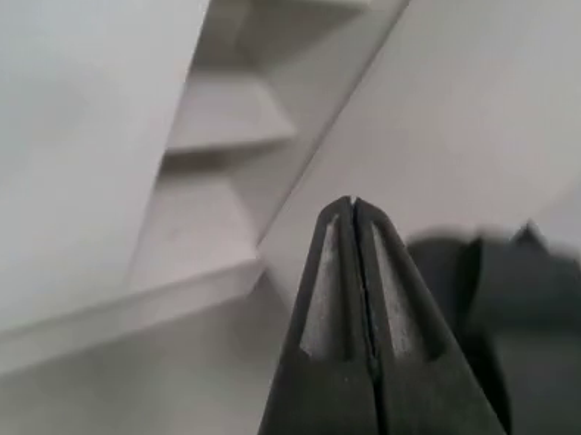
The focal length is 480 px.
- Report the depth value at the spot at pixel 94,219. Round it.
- 33 cm.
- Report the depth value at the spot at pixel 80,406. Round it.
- 54 cm.
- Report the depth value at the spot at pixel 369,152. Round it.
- 46 cm.
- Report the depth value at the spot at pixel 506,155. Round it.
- 37 cm.
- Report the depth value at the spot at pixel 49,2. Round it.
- 22 cm.
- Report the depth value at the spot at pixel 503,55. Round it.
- 35 cm.
